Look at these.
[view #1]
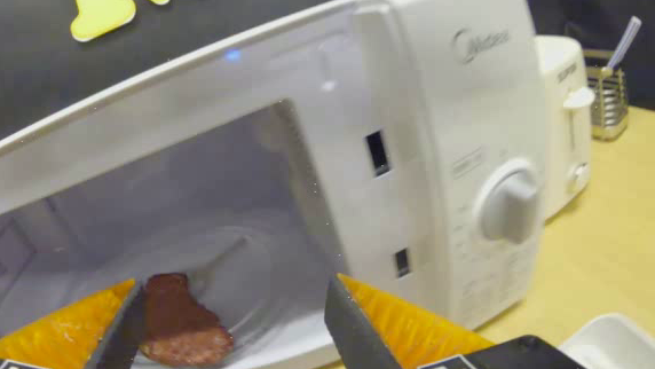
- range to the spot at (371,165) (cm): 16.3
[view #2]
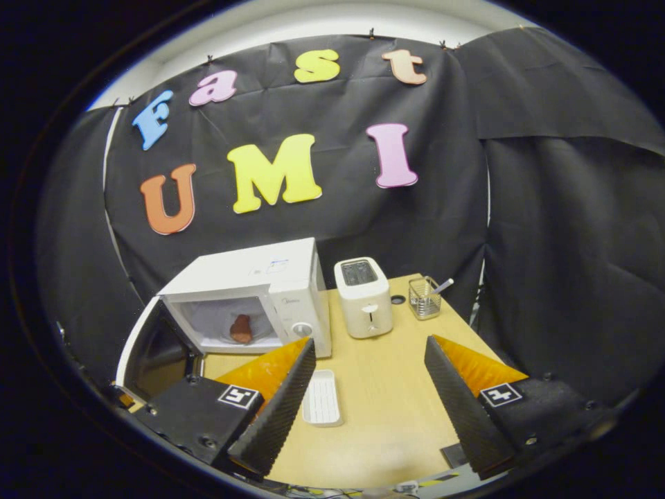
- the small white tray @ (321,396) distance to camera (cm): 36.1
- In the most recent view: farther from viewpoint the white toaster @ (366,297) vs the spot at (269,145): spot at (269,145)
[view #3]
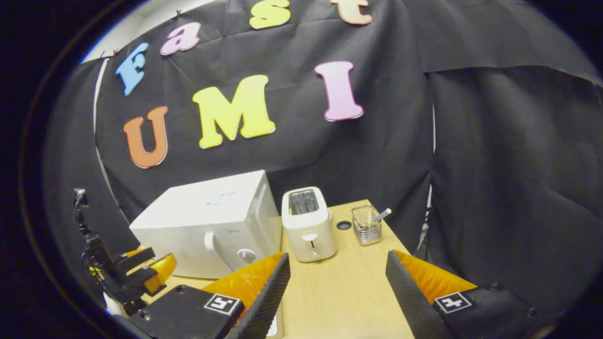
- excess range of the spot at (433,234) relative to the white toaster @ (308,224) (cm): 52.7
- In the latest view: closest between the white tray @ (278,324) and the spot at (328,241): white tray @ (278,324)
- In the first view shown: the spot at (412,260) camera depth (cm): 19.4
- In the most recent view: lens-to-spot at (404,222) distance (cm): 101.9
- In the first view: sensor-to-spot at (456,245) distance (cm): 17.4
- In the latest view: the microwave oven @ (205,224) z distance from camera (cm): 37.1
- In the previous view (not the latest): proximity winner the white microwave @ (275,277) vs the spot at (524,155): white microwave @ (275,277)
